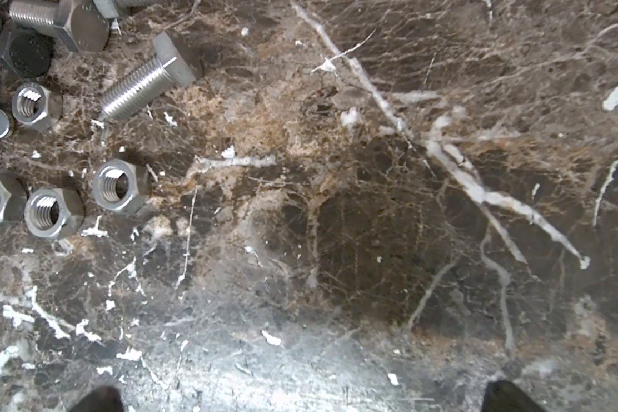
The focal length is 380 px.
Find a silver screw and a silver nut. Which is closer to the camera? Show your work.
Silver screw: at (173, 66), depth ≈ 17.2 cm
Silver nut: at (121, 180), depth ≈ 19.5 cm
Depths: 17.2 < 19.5
Closer to the camera: silver screw
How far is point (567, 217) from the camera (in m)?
0.162
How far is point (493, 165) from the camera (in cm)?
16.8
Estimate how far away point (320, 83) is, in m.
0.183
